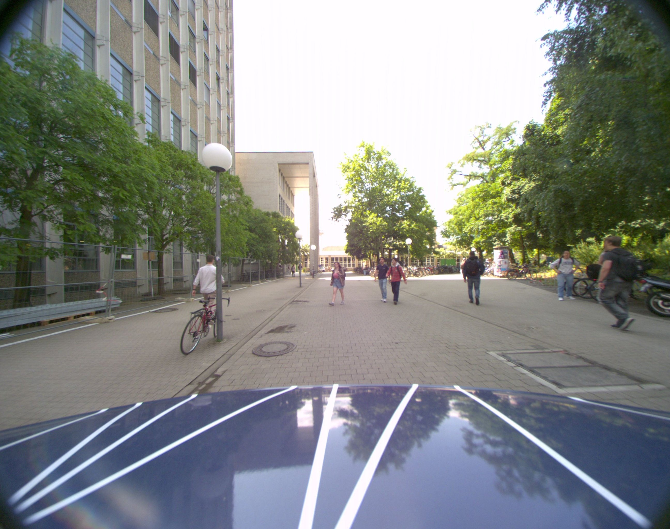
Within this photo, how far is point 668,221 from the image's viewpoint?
673cm

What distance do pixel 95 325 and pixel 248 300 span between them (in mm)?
5546

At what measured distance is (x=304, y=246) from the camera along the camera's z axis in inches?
2485

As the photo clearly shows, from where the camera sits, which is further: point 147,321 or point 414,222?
point 414,222

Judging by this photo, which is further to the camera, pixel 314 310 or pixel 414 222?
pixel 414 222

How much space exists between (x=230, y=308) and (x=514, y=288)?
1301cm

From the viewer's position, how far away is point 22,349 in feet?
14.8

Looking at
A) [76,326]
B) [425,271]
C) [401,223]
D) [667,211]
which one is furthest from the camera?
[401,223]

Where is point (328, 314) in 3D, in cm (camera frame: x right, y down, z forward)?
(-25, 160, 801)

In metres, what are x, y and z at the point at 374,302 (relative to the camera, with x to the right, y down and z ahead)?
(1.55, 1.45, 9.54)

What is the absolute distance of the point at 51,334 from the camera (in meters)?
5.52

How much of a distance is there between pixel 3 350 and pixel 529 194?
15454 mm

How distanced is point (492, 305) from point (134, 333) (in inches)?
412

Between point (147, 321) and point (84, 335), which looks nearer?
point (84, 335)

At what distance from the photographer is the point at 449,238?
4879 centimetres

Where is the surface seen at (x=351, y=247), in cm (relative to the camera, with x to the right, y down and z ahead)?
(245, -324, 3838)

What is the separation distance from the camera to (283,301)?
1067 cm

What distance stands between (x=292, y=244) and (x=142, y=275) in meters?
14.0

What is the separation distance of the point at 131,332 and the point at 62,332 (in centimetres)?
162

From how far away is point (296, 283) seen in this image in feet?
68.2

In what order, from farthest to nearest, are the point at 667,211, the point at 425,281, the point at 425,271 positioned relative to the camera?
the point at 425,271
the point at 425,281
the point at 667,211

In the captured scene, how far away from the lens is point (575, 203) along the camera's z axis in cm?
708

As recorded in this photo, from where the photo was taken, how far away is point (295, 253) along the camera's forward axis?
2726 cm
